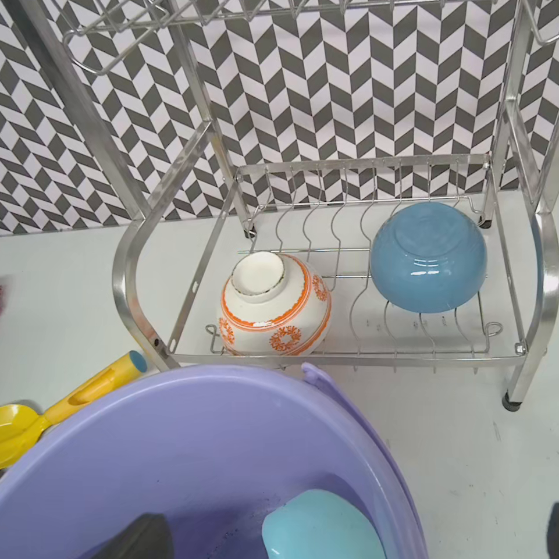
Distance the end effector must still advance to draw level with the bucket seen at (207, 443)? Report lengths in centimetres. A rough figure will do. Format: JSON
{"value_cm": 11}
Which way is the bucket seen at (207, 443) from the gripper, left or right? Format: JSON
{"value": "left"}
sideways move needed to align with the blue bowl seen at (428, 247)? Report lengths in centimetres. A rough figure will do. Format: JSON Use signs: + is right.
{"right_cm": 8}
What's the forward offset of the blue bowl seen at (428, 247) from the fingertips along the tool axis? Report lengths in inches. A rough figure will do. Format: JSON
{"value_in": 11}
